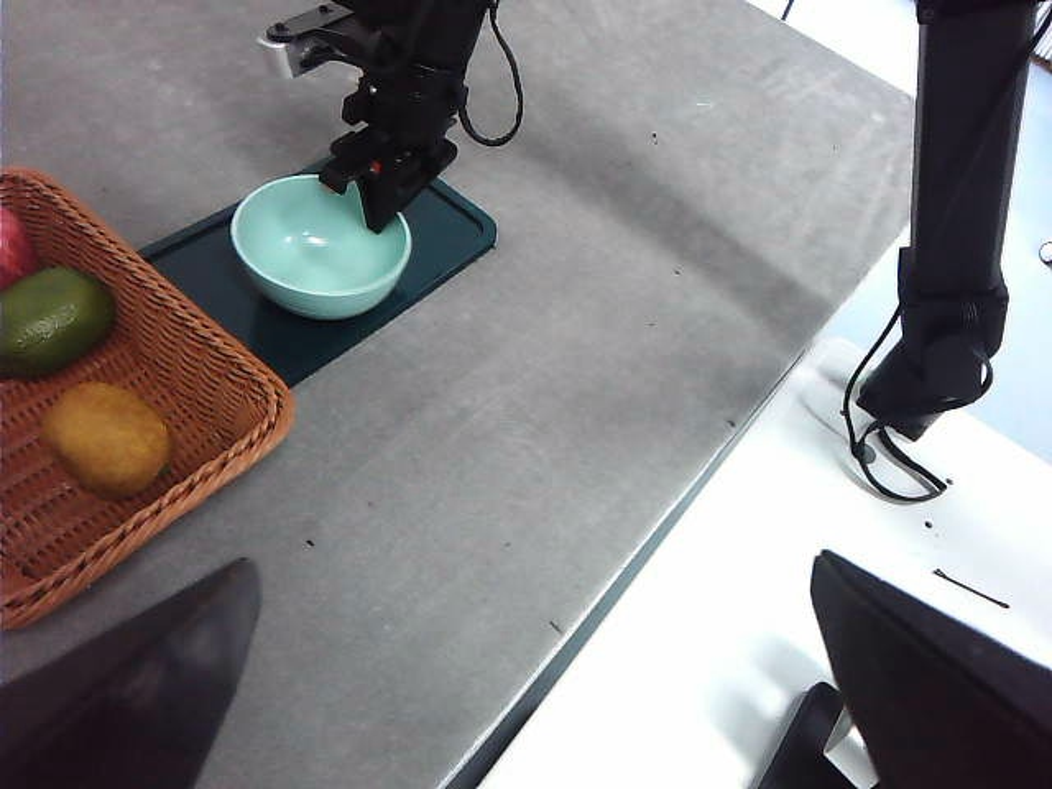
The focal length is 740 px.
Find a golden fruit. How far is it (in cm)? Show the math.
Position in the image: (107, 438)
Edges: (64, 394), (152, 482)
Span in the image = sqrt((152 - 64)^2 + (482 - 394)^2) = 124 px
True span ≈ 6.9 cm
Depth = focal length * true span / span in the image = 740 * 6.9 / 124 = 41.2 cm
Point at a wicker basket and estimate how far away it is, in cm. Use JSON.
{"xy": [212, 385], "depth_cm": 46.8}
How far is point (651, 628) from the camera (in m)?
0.470
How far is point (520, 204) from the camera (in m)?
0.683
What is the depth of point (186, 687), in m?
0.101
